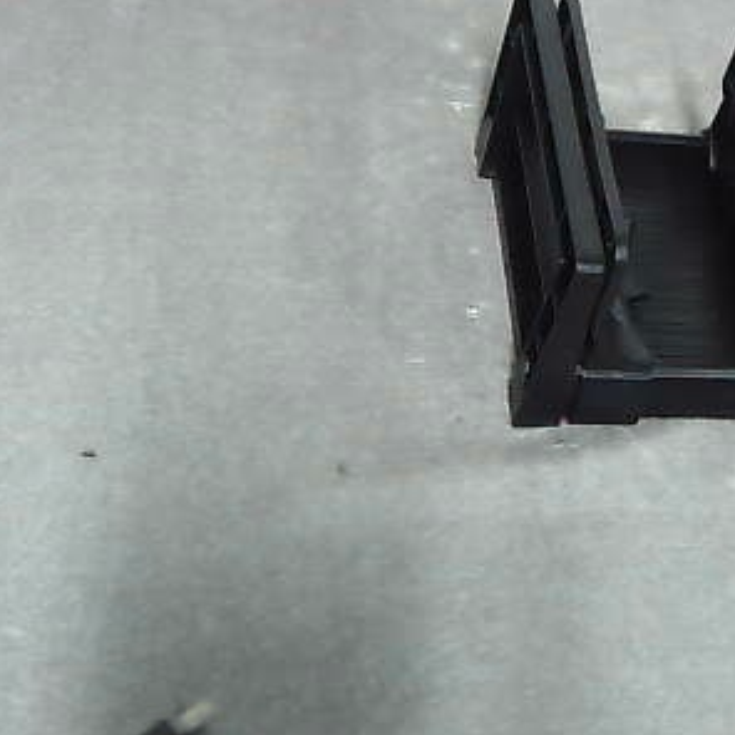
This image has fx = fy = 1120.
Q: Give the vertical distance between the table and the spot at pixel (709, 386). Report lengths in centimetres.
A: 1.7cm.
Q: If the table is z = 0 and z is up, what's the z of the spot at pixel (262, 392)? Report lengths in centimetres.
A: 0.0cm.
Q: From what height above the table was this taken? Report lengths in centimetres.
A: 29.9cm.
